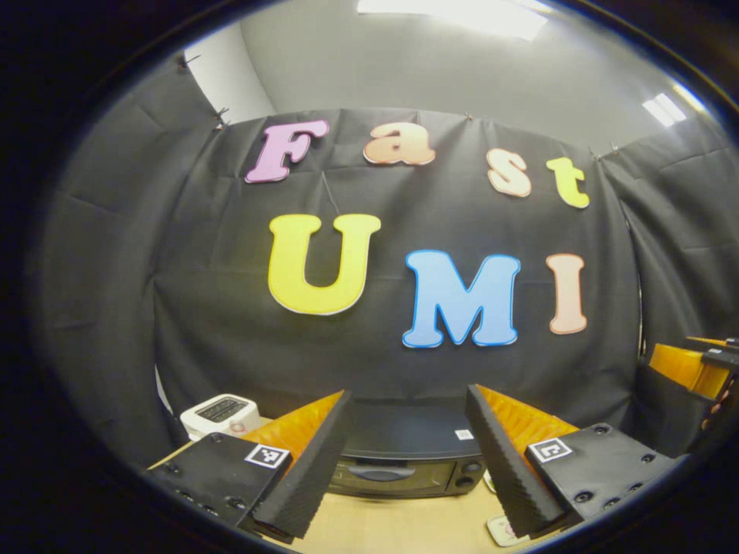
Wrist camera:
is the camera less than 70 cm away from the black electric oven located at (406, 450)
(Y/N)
Y

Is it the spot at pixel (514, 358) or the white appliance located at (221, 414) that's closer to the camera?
the white appliance located at (221, 414)

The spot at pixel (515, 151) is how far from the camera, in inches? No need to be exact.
29 in

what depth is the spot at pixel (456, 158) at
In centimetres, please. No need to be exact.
75 cm

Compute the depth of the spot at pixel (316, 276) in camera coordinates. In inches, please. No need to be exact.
28 in

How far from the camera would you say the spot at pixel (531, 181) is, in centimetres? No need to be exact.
72 cm

